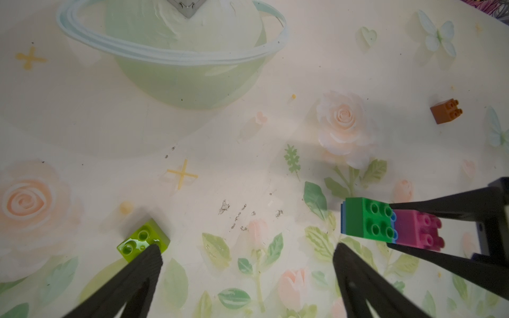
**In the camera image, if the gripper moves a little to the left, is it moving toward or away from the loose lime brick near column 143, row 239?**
toward

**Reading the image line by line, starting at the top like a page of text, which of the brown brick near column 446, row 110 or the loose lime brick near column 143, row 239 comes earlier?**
the brown brick

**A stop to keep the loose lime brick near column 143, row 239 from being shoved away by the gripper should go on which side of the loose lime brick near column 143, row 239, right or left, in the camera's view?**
left

